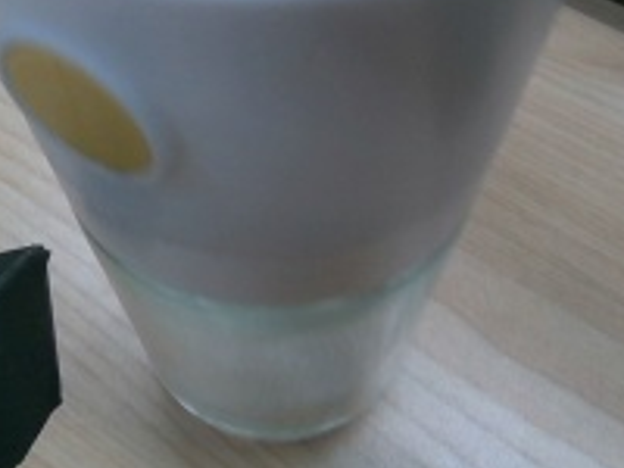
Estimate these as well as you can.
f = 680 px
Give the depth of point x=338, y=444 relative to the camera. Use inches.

6.0in

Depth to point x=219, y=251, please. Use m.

0.074m

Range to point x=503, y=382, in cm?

16.2cm

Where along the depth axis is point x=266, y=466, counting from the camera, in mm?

150mm

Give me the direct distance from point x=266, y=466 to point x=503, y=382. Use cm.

5.9cm

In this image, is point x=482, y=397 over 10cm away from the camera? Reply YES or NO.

YES

